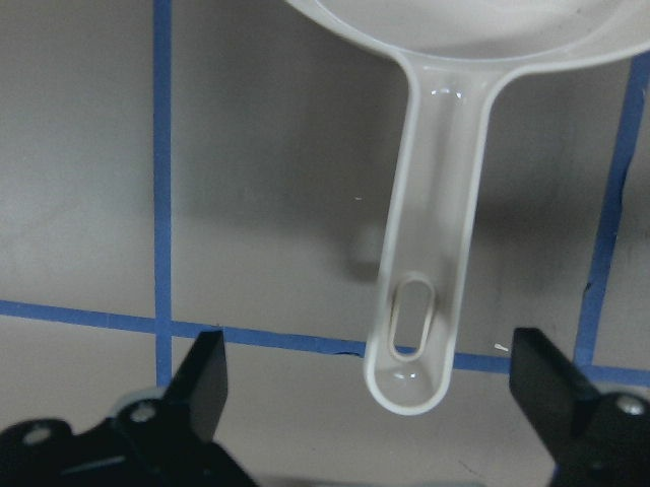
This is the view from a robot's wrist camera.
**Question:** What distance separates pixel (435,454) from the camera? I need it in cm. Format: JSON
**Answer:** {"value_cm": 26}

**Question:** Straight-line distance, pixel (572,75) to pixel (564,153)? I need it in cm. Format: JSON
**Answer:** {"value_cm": 4}

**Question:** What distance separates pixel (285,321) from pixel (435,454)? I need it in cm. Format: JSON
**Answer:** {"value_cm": 11}

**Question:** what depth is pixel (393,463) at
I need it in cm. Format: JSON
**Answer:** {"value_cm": 26}

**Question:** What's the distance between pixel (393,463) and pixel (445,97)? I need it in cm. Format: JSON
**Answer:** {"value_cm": 20}

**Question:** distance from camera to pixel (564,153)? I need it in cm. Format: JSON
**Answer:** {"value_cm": 24}

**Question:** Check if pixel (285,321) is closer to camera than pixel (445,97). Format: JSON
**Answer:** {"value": false}

